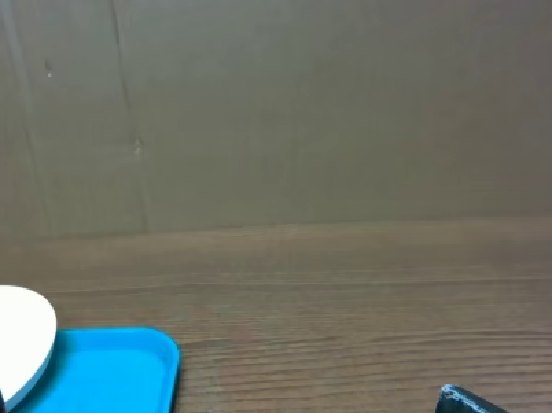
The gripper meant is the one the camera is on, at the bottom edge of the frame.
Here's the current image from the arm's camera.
- the turquoise tray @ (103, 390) sideways correction: left by 3.7 inches
- fingertip plane to the turquoise tray: 8.1 inches
